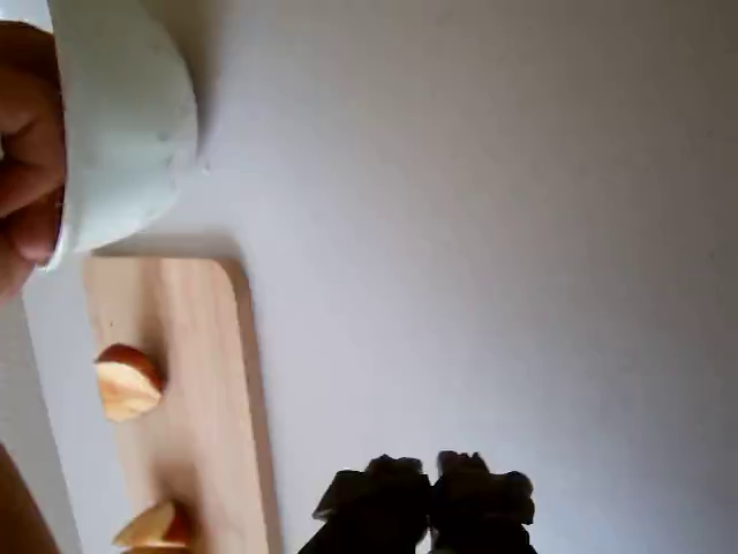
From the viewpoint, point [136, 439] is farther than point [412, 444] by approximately eleven centimetres.
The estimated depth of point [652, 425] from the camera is eleven centimetres.
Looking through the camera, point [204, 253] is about nineteen centimetres away.
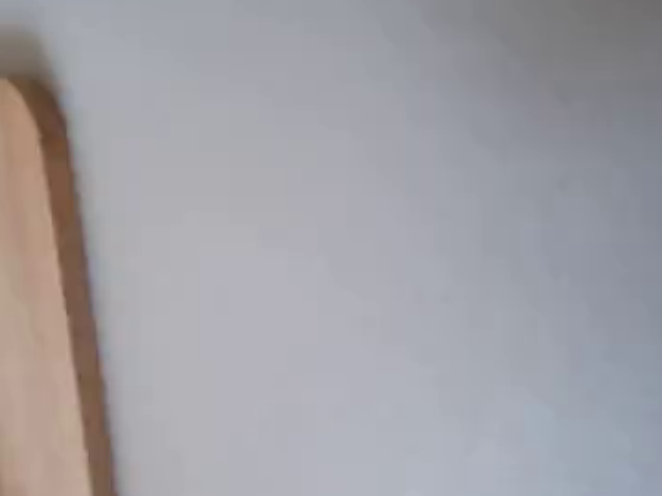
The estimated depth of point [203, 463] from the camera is seventeen centimetres.
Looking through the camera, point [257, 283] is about fourteen centimetres away.
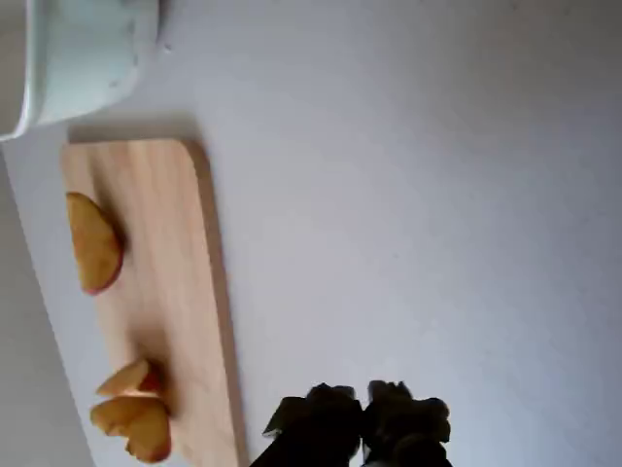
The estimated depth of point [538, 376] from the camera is eleven centimetres.
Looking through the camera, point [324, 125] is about twelve centimetres away.
